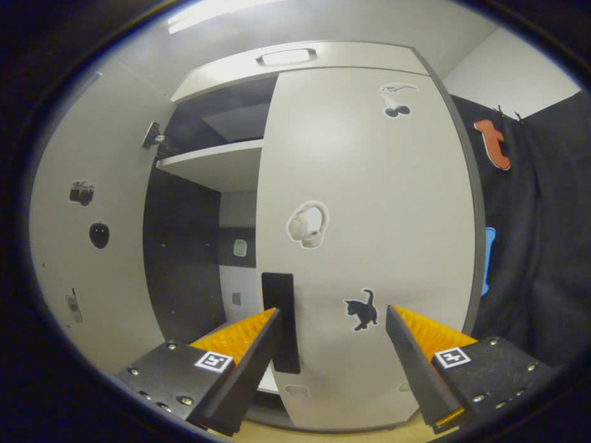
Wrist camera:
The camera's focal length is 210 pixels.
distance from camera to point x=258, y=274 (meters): 0.195
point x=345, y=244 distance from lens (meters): 0.187
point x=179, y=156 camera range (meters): 0.297
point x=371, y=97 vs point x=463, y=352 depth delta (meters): 0.151
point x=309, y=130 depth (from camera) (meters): 0.205
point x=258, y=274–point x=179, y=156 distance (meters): 0.273
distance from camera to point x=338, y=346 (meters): 0.178
